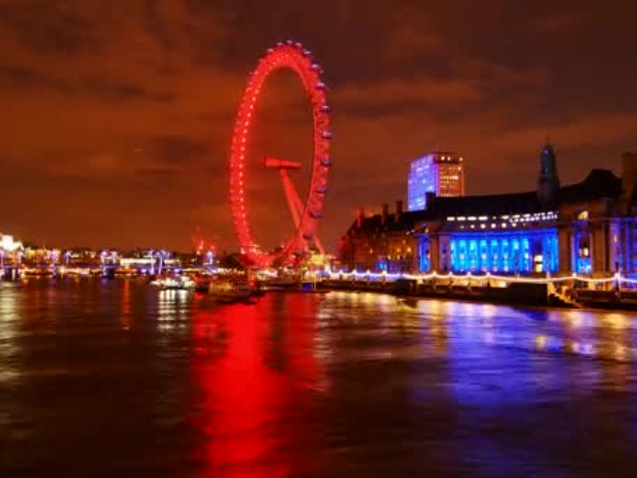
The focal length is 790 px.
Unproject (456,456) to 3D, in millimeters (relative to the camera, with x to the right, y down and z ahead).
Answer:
(2392, 3786, 13878)

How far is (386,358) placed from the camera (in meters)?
28.5

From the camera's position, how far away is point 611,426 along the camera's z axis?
16426 millimetres

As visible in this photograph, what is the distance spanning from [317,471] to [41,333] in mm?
30611

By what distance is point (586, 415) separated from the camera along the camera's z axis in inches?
696

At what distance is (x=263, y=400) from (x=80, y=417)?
446cm

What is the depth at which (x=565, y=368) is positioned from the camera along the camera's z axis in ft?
84.8

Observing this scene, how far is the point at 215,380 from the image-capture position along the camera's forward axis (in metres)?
22.7

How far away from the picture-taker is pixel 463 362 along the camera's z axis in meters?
27.1

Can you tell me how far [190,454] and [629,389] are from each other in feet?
42.5

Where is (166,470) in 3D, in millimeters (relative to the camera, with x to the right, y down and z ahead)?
(-2488, 3796, 12837)

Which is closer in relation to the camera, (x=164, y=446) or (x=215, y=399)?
(x=164, y=446)

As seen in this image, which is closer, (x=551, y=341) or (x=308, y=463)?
(x=308, y=463)

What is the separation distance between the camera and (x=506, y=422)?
55.0ft

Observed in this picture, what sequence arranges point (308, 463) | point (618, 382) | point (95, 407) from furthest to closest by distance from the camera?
point (618, 382) > point (95, 407) > point (308, 463)

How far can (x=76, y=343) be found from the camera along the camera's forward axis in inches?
1373

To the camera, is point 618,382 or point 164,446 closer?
point 164,446

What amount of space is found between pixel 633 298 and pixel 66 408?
51.2m

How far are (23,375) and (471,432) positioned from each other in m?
14.5

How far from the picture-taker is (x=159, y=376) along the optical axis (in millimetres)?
23696

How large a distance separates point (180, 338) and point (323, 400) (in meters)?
18.3

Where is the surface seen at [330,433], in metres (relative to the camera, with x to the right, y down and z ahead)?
(0.23, 3.84, 15.56)

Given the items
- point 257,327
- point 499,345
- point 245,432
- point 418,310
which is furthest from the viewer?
point 418,310
